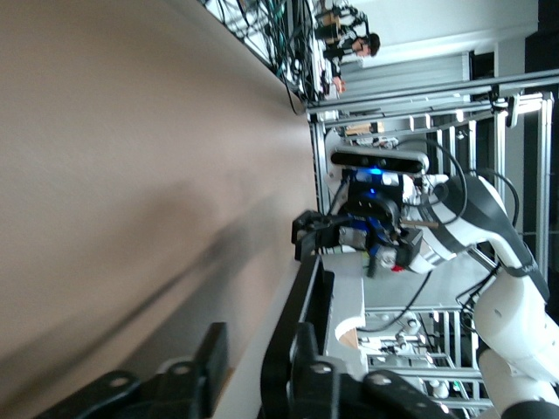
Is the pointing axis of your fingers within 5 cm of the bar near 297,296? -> Yep.
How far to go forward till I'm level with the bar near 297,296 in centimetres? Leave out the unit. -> 2.5
